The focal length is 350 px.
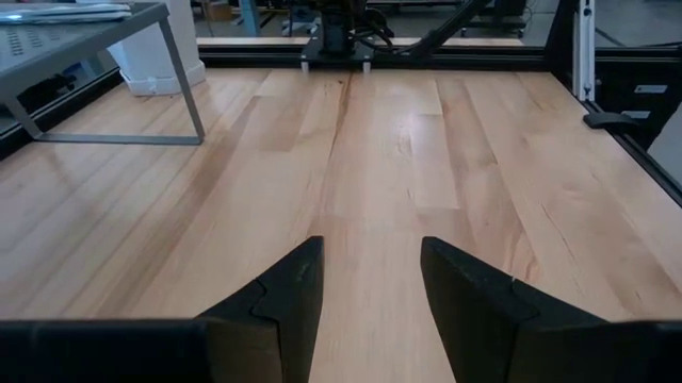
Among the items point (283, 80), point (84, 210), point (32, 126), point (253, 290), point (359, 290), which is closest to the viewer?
point (253, 290)

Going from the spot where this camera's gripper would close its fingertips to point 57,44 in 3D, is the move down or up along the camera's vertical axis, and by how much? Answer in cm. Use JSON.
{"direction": "up", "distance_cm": 12.3}

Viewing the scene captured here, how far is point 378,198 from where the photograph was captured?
13.07 inches

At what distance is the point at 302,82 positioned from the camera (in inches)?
21.88

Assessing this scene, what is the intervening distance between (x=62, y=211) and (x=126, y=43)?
0.28 metres

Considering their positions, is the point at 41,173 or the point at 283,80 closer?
the point at 41,173

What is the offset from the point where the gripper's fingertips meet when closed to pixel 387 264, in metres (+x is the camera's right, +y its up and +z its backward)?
(0.024, -0.036, -0.162)

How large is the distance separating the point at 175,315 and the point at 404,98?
40.1 cm

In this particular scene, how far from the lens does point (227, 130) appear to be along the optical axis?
0.45 meters

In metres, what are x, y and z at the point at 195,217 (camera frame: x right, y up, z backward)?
(-0.138, -0.021, -0.319)

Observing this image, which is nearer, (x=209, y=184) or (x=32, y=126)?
(x=209, y=184)

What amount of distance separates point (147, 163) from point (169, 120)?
0.341 feet

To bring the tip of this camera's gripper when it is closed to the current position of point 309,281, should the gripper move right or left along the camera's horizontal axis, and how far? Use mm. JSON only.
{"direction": "left", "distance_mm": 18}

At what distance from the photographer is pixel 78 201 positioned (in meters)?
0.34

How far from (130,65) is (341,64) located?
1.065 ft

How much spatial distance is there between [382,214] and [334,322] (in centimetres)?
11.4

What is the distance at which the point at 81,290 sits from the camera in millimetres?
259

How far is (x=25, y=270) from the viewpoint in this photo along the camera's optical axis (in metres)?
0.28

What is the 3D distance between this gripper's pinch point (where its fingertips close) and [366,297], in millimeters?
150

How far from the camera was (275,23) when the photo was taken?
333.7 centimetres

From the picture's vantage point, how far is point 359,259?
27.6cm

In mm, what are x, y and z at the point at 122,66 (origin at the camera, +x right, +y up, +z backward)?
(-339, 196, -522)

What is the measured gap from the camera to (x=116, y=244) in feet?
0.97

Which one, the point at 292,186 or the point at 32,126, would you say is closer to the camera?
the point at 292,186

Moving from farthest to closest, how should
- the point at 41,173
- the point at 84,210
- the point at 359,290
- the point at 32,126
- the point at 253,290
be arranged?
the point at 32,126
the point at 41,173
the point at 84,210
the point at 359,290
the point at 253,290

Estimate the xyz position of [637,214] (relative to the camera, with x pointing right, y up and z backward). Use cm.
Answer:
(26.4, -1.8, -30.6)

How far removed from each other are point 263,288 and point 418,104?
454 millimetres
